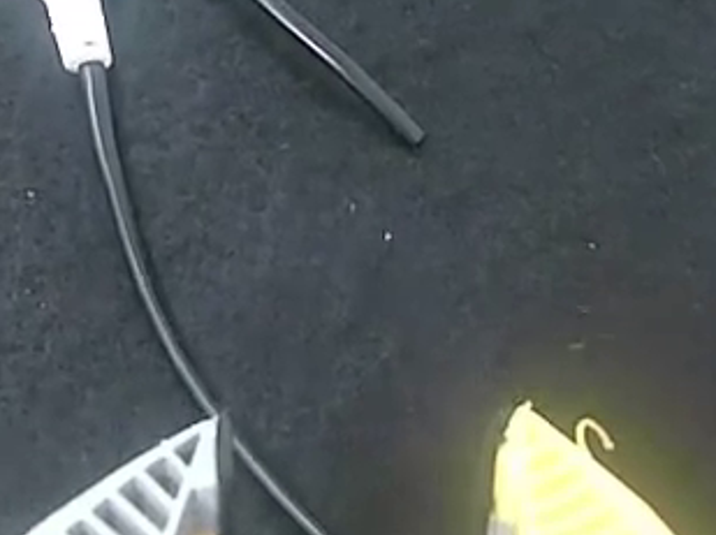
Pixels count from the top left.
What depth does the camera see pixel (17, 239) at?
A. 19 centimetres
B. 9 centimetres
Answer: A
What depth would a depth sensor at the camera report for pixel (415, 112)?
A. 22 centimetres
B. 7 centimetres
C. 13 centimetres
D. 39 centimetres
Answer: A
In three-dimensional space, how far apart are pixel (17, 239) and pixel (652, 415)?
A. 44 centimetres
B. 24 centimetres
C. 7 centimetres
D. 13 centimetres
Answer: D
What's the camera depth reading for pixel (478, 35)?
A. 24 centimetres
B. 14 centimetres
Answer: A
How far is pixel (478, 35) to pixel (404, 119)? Round it.
Answer: 3 centimetres
Give me the depth of pixel (374, 177).
A. 22 centimetres
B. 103 centimetres
C. 224 centimetres
D. 47 centimetres
Answer: A
